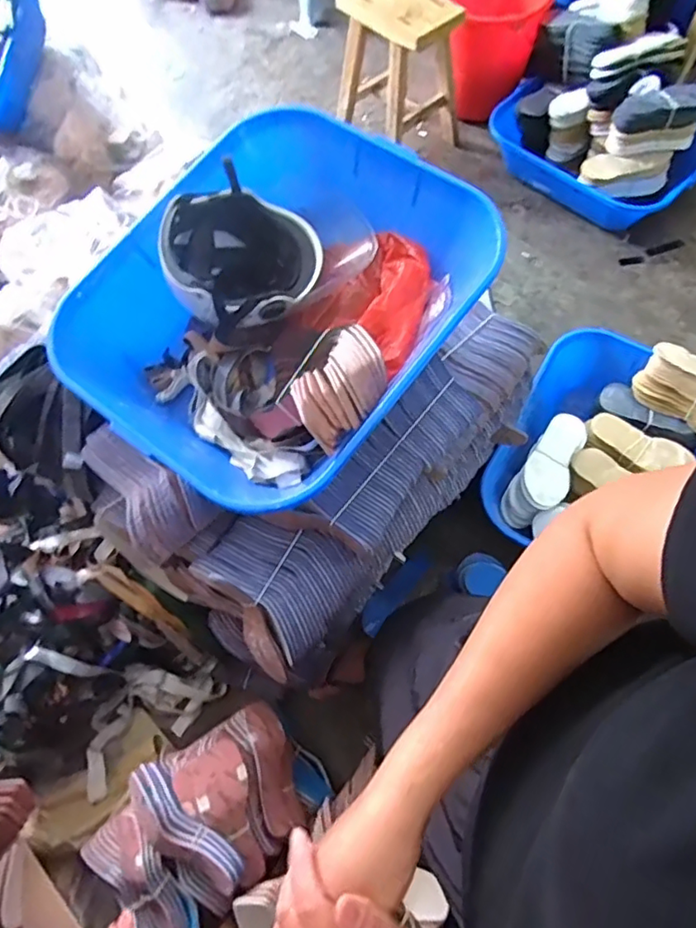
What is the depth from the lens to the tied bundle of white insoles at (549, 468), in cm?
135.3
